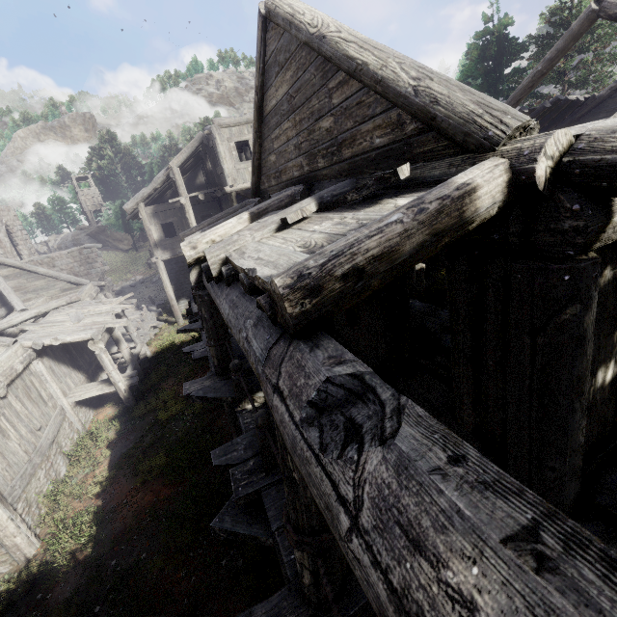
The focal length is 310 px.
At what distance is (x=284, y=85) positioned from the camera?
18.3 feet

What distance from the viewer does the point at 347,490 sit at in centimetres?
103

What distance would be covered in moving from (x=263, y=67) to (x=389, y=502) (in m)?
7.51

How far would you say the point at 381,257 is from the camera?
2.02 meters

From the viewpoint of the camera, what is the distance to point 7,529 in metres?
8.09

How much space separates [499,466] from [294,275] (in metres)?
2.99

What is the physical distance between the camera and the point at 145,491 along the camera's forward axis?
28.8 feet

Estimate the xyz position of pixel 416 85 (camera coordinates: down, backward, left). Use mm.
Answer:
(-2187, -3023, -1063)

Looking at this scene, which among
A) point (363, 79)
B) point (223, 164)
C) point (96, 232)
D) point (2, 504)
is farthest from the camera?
point (96, 232)

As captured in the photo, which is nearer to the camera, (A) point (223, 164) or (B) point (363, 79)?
(B) point (363, 79)

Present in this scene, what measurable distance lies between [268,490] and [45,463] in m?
11.2

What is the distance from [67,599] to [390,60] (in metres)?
11.3

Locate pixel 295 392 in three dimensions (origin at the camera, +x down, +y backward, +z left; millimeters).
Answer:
(431, -1576, 66)

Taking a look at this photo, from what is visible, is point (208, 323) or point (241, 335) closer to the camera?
point (241, 335)

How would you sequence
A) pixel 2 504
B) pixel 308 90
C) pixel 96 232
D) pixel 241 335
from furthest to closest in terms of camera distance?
pixel 96 232 → pixel 2 504 → pixel 308 90 → pixel 241 335

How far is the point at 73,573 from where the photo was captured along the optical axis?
737 centimetres

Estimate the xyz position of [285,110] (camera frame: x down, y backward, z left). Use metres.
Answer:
(-3.77, -5.88, 0.43)

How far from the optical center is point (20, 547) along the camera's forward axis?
8.29 metres

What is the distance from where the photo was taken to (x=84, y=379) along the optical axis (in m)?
14.5

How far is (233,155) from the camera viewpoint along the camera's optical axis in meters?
15.1

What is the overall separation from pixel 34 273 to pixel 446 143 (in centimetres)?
2327

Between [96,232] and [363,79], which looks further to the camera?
[96,232]

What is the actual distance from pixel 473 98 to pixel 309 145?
3306 mm
